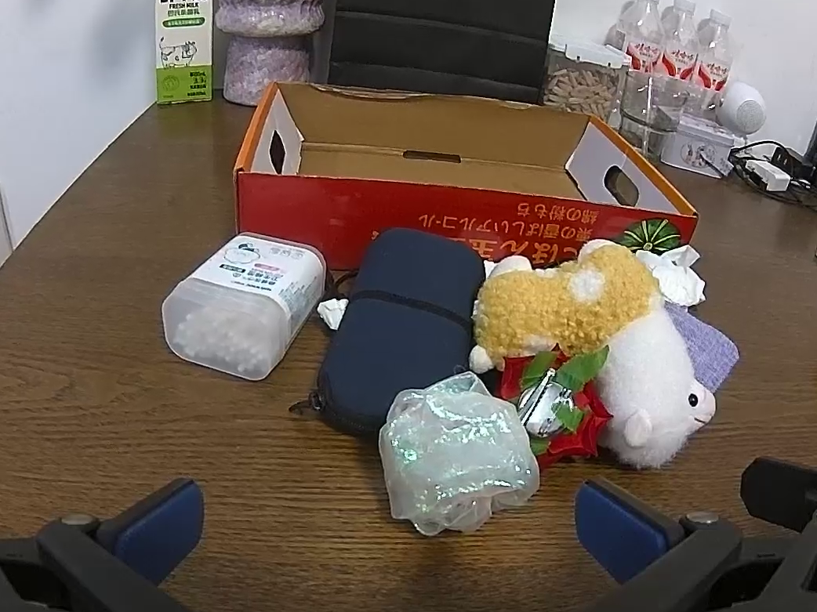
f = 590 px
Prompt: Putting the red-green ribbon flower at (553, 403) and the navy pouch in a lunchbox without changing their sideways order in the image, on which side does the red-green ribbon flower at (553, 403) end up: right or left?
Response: Right.

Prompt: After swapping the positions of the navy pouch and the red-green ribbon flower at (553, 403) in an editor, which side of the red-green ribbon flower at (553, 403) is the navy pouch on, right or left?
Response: Right.

